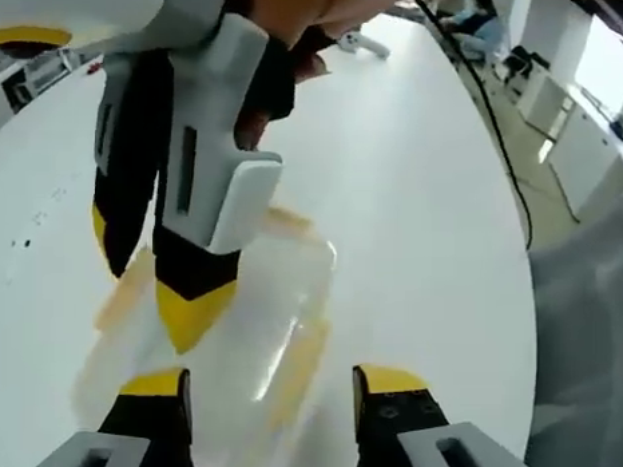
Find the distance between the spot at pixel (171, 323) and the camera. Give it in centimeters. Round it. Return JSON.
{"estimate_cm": 10}
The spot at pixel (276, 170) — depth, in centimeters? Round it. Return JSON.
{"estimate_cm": 8}
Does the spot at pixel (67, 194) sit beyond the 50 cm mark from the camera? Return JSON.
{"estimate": false}
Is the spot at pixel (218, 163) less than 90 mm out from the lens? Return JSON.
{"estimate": true}
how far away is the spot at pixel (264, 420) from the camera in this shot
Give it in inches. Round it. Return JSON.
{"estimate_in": 7}
